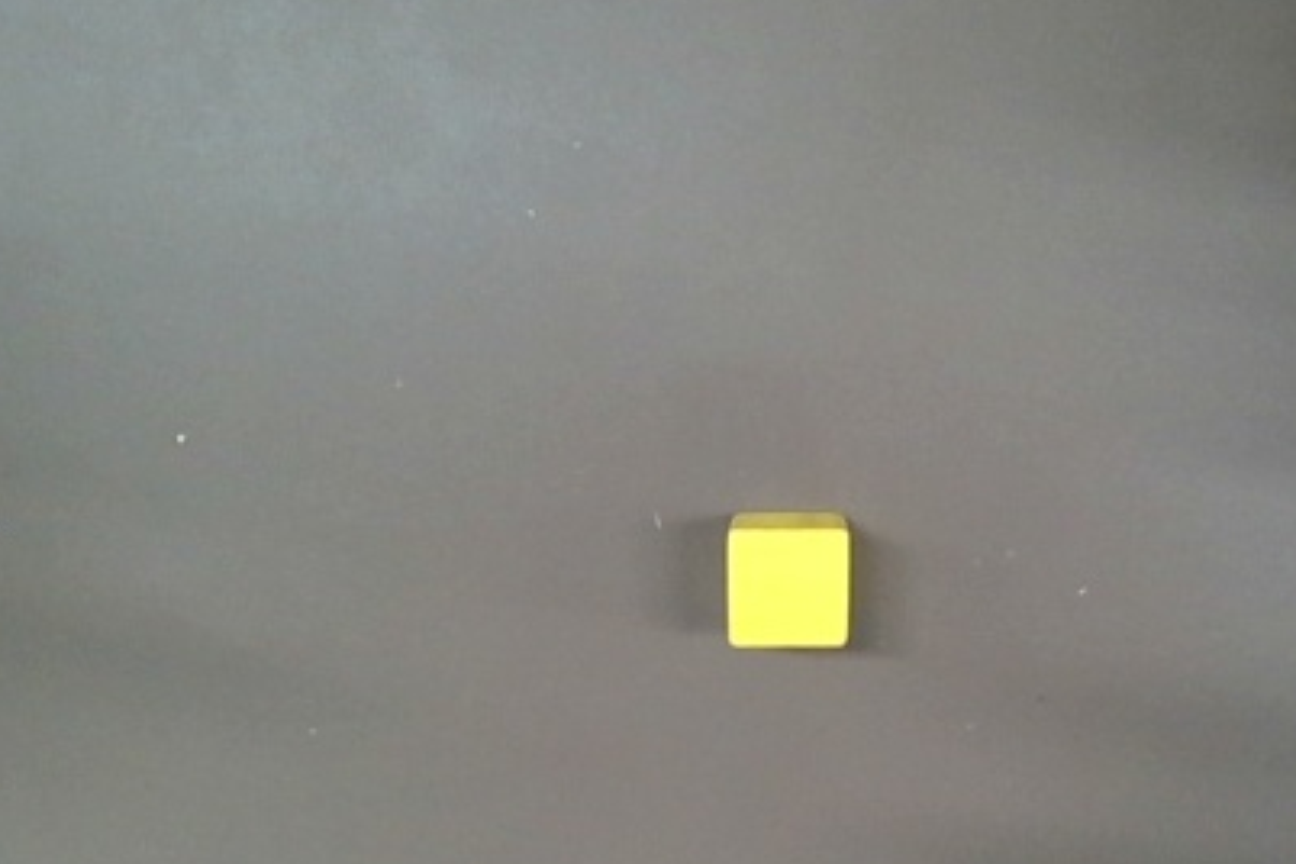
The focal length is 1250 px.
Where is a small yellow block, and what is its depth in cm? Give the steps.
Pixel: (788, 581)
Endpoints: (789, 514), (789, 649)
Size in pixels = 649 - 514 = 135 px
Real size: about 5.6 cm
Depth = focal length * real size / size in pixels = 1250 * 5.6 / 135 = 51.9 cm
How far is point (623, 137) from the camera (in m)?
0.523
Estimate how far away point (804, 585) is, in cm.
51.5
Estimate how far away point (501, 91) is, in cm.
52.2
